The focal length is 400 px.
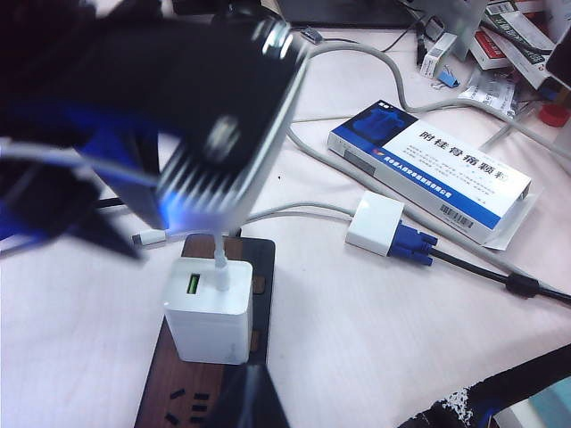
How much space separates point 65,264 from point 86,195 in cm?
22.3

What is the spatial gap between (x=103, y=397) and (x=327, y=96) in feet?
1.36

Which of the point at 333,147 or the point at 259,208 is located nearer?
the point at 259,208

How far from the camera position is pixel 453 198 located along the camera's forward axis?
0.39 meters

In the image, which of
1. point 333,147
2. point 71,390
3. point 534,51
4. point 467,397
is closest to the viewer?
point 467,397

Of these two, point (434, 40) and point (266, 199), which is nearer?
point (266, 199)

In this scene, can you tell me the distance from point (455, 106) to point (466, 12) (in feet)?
0.52

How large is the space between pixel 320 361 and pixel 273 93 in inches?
9.13

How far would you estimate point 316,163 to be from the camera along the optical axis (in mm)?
441

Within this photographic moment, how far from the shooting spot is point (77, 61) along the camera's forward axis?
131mm

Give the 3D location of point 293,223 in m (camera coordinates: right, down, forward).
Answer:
(0.003, 0.010, 0.382)

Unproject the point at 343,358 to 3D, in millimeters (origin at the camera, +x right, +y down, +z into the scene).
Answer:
(39, 107, 300)

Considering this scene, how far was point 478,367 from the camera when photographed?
0.30 m

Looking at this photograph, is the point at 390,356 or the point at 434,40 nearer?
the point at 390,356

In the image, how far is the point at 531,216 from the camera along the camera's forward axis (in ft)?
1.35

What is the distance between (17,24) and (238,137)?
0.239 ft

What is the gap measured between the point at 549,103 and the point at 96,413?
0.60 m

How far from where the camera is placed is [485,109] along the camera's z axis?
20.63 inches

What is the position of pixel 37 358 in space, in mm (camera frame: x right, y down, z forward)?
(-176, 101, 282)

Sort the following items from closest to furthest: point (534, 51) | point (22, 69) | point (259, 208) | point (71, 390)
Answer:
point (22, 69), point (71, 390), point (259, 208), point (534, 51)

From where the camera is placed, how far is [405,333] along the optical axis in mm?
317

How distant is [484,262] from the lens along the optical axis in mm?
368

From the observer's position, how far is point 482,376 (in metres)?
0.30
